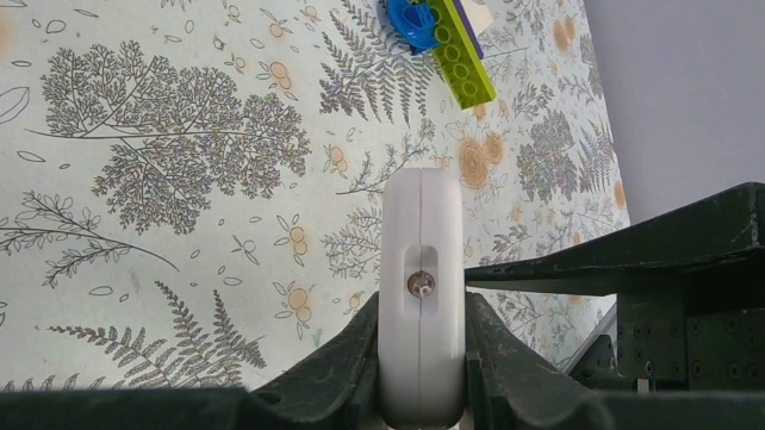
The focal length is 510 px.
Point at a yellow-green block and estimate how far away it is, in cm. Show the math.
Position in the image: (456, 55)
Opposite edges: (435, 57), (470, 41)
Span in pixels = √((470 - 435)² + (57 - 41)²) = 38 px
Physical span ≈ 3.1 cm
Depth = focal length · physical span / span in pixels = 510 · 3.1 / 38 = 41.6 cm
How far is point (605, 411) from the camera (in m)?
0.038
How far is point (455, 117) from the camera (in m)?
0.431
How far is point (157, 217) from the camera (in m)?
0.235
